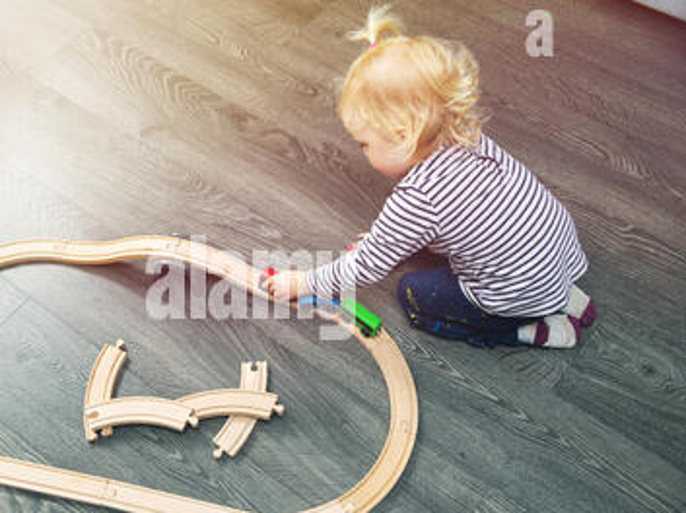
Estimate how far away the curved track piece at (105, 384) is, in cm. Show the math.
Endpoints: (111, 344), (92, 441)
Real size ≈ 20.3 cm
Size in pixels = √((111 - 92)² + (441 - 344)²) = 99 px
Focal length ≈ 660 px
Distance from the camera = focal length · real size / size in pixels = 660 · 20.3 / 99 = 135.3 cm
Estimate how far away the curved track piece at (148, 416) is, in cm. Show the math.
Endpoints: (84, 416), (193, 413)
Real size ≈ 21.4 cm
Size in pixels = √((193 - 84)² + (416 - 413)²) = 109 px
Distance from the camera = focal length · real size / size in pixels = 660 · 21.4 / 109 = 129.6 cm
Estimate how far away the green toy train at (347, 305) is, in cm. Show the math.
Endpoints: (267, 267), (380, 331)
Real size ≈ 27.0 cm
Size in pixels = √((380 - 267)² + (331 - 267)²) = 130 px
Distance from the camera = focal length · real size / size in pixels = 660 · 27.0 / 130 = 137.1 cm
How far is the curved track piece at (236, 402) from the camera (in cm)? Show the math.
Endpoints: (176, 402), (278, 402)
Real size ≈ 20.1 cm
Size in pixels = 278 - 176 = 102 px
Distance from the camera = focal length · real size / size in pixels = 660 · 20.1 / 102 = 130.1 cm
